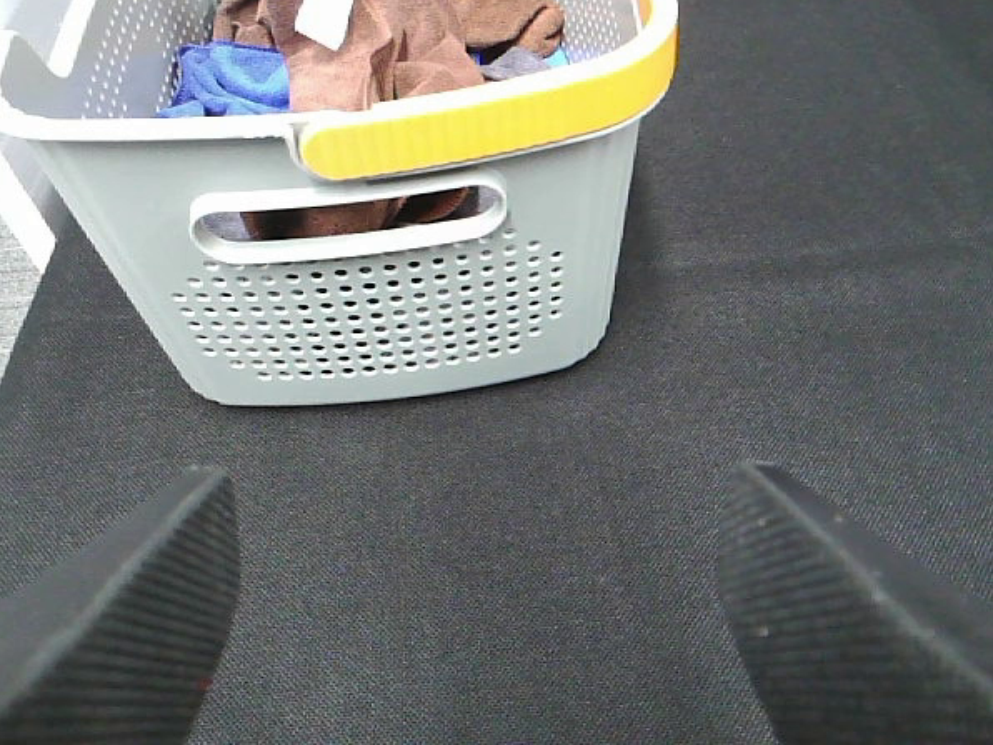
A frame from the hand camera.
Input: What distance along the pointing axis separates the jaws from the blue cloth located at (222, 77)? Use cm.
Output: about 40.2 centimeters
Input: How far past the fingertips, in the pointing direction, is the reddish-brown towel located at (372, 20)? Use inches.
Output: about 15.2 inches
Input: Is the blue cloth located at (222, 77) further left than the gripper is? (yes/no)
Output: yes
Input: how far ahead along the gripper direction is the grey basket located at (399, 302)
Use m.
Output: about 0.238 meters
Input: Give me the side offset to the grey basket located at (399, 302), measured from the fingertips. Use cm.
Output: 3.1 centimeters left
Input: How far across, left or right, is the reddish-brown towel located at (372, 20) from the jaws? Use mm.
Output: 53 millimeters left
